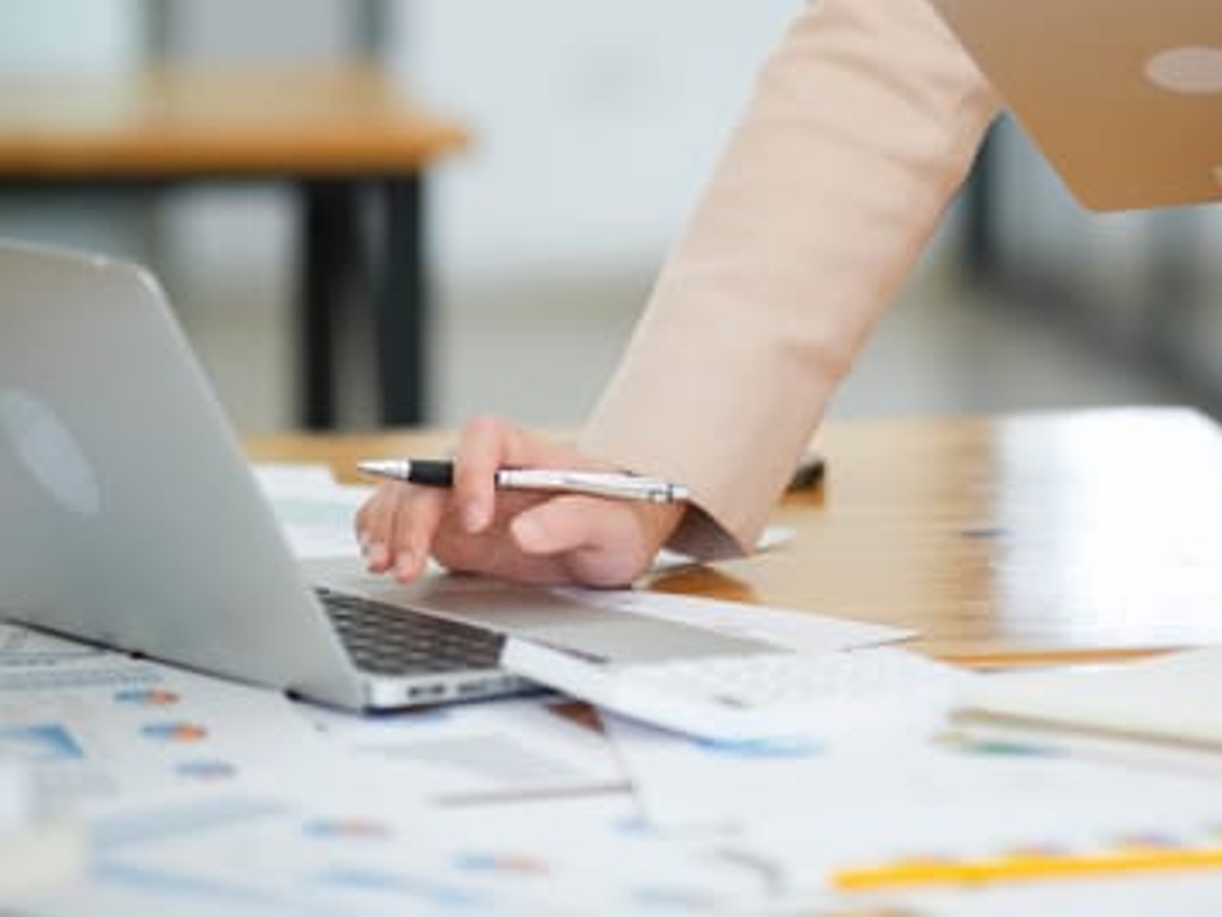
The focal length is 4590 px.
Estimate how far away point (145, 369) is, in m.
1.617
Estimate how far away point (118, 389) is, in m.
1.644
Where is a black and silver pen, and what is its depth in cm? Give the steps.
Position in the image: (533, 479)
Edge pixels: (358, 465), (688, 492)
Span in pixels = √((688 − 358)² + (492 − 465)²) = 331 px
Real span ≈ 13.3 cm
Distance from the camera = focal length × real span ÷ span in pixels = 4590 × 13.3 ÷ 331 = 184.4 cm
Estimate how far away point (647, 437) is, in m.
1.924
